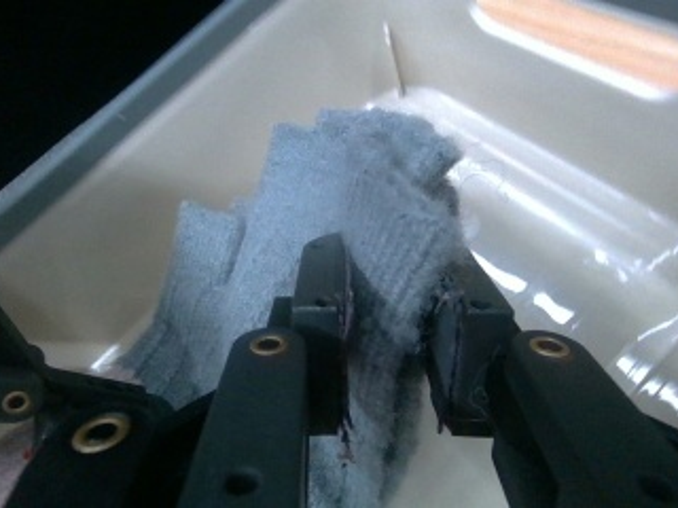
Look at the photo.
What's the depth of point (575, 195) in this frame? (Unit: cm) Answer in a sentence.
Relative to the camera, point (575, 195) sits at a depth of 19.1cm.
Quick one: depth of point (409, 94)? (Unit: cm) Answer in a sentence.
The camera is separated from point (409, 94) by 23.6cm.
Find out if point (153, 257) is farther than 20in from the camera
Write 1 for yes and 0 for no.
0
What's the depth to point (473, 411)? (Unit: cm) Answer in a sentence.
The estimated depth of point (473, 411) from the camera is 8.0cm.
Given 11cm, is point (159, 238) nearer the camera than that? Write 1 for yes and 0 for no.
0
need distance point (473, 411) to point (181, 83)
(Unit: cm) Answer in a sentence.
The actual distance between point (473, 411) and point (181, 83) is close to 15.4cm.
